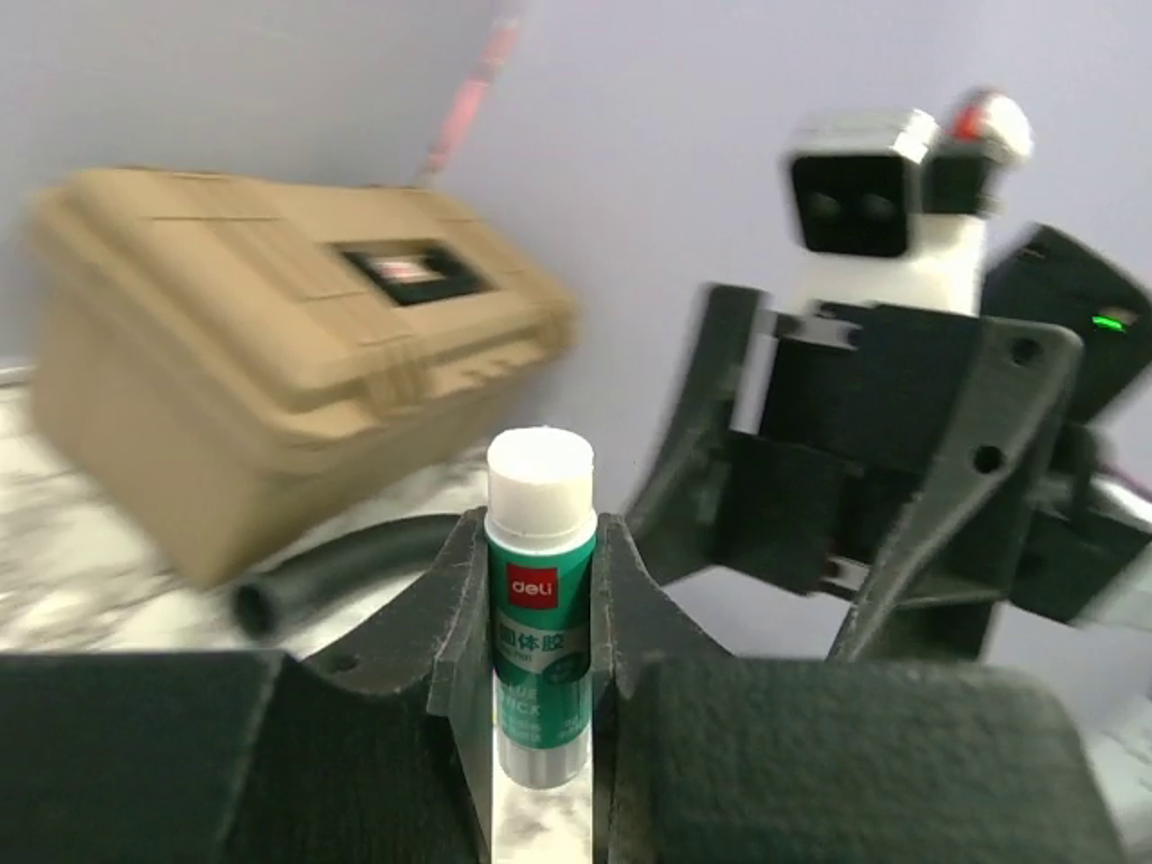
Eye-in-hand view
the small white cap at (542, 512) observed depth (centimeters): 11
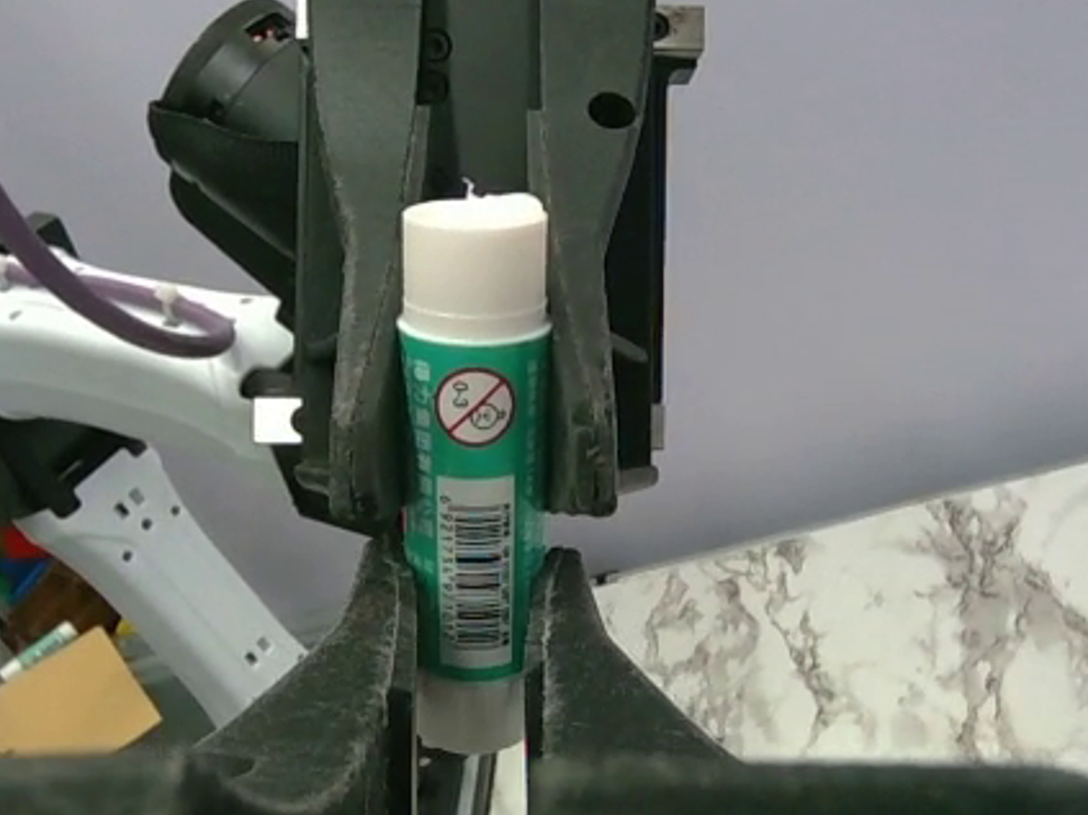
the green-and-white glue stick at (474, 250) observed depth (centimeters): 11
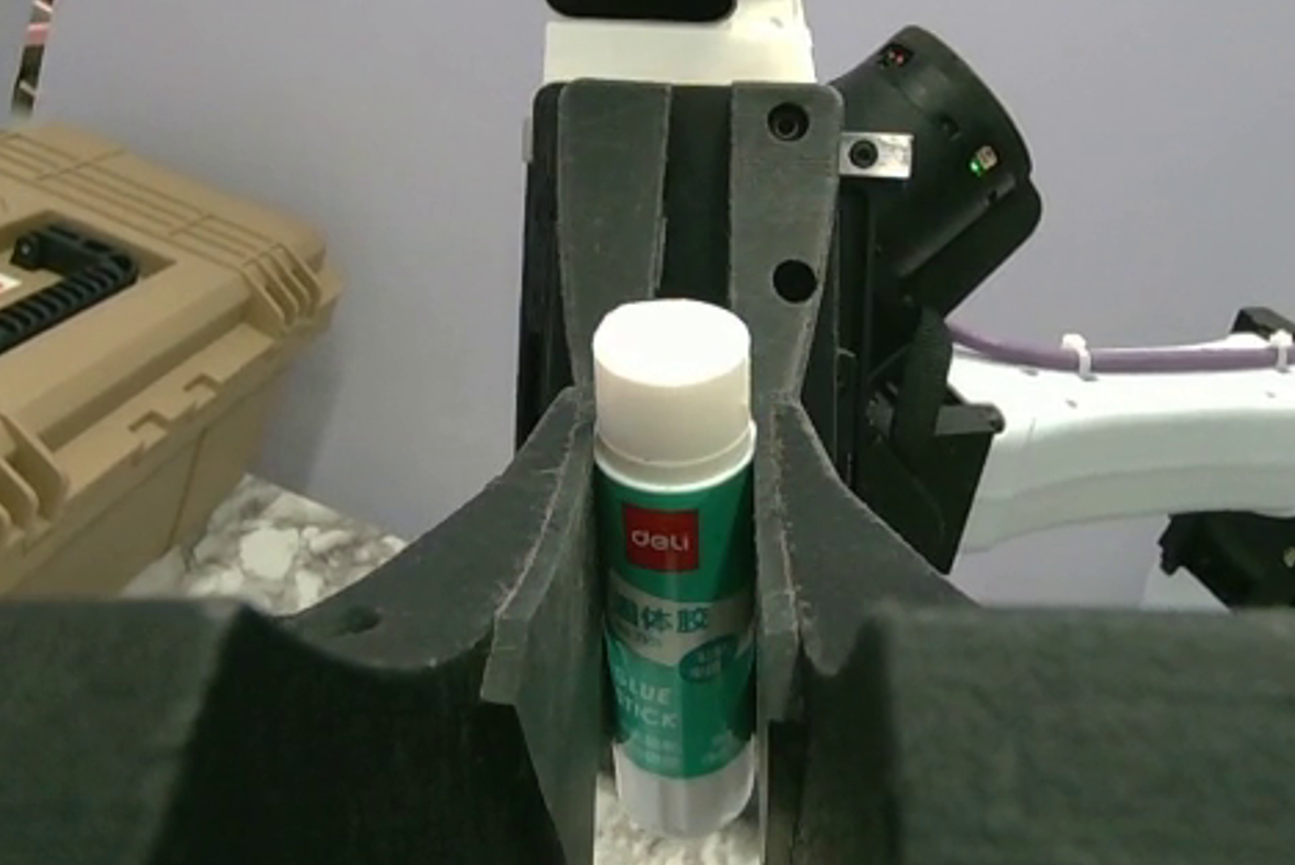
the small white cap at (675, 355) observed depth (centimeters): 11
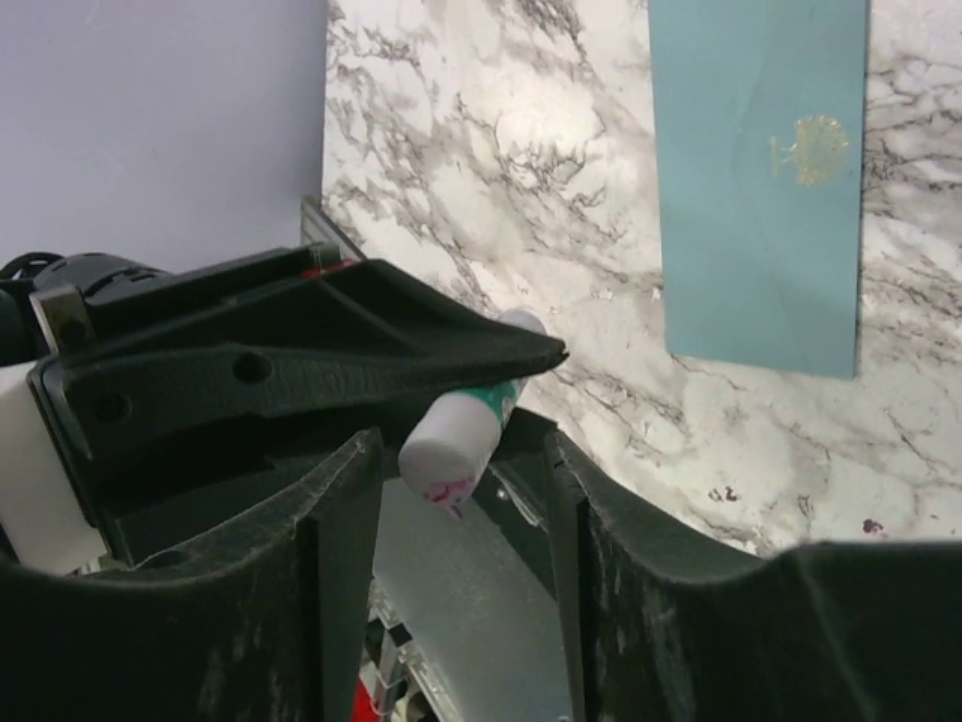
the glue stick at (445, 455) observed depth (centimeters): 14
